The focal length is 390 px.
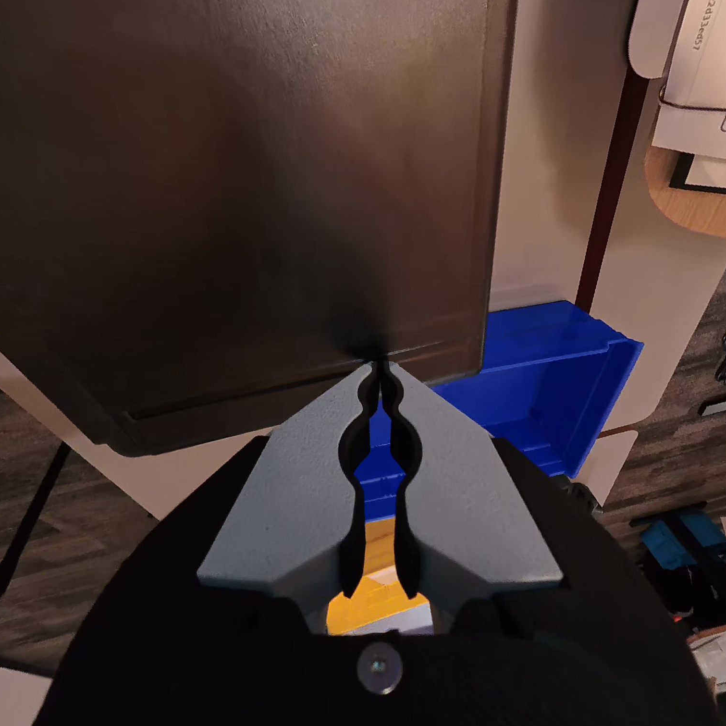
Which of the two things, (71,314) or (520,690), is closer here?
(520,690)

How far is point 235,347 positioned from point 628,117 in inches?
14.43

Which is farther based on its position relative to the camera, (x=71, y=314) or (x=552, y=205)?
(x=552, y=205)

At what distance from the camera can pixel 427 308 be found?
14.4 centimetres

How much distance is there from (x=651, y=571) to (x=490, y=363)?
147.63 inches

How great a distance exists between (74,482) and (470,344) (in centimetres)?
183.0

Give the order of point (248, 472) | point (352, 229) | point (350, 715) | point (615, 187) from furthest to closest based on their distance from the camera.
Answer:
point (615, 187), point (352, 229), point (248, 472), point (350, 715)

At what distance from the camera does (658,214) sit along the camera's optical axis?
374 millimetres

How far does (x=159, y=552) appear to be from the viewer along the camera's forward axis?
0.066 meters

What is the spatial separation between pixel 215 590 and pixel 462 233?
0.391ft

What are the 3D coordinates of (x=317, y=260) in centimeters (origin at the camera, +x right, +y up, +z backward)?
(-1.4, 3.2, -12.6)

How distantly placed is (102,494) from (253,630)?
1.901 meters

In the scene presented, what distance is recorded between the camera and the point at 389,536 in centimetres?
59.6

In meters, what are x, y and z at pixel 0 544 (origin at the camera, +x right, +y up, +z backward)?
(-1.544, -0.781, -1.662)

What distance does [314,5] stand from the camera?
0.300 feet

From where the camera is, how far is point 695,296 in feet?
1.470

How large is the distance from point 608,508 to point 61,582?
10.385 ft

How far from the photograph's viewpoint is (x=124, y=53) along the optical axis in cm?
9.1

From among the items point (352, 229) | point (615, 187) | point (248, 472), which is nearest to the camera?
point (248, 472)

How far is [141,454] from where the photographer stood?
6.48 inches

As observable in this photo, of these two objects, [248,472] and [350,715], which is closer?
[350,715]

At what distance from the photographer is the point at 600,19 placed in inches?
11.01

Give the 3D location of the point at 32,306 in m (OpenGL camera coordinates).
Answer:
(-0.096, 0.016, -0.120)
